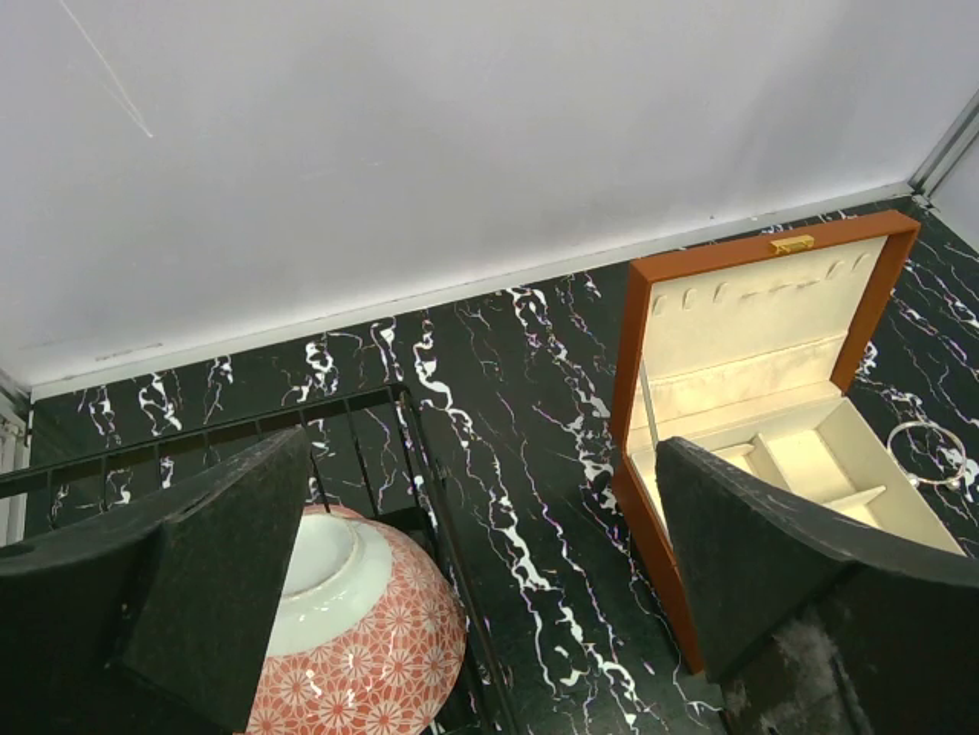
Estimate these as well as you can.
If the box lid were pushed a little toward the left edge of the frame, would it get farther from the centre? no
Measuring the gap starting at the box lid and ending at the gripper, which direction would the ruler point, from the camera's view, right or left? left
Were the gold clasp moved across to the gripper's other side, would it appear right of the gripper in the image? no
